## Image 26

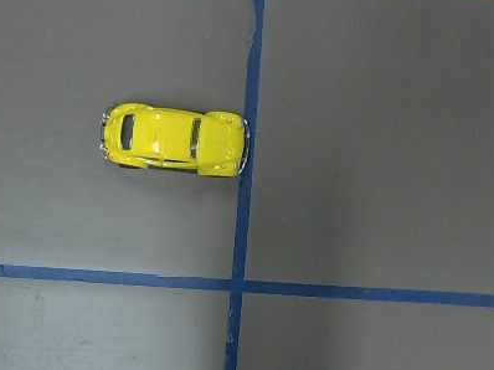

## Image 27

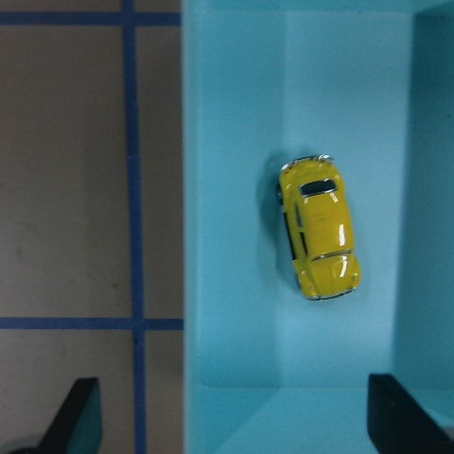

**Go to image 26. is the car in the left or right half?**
Left.

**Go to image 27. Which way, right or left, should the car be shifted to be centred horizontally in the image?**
Left.

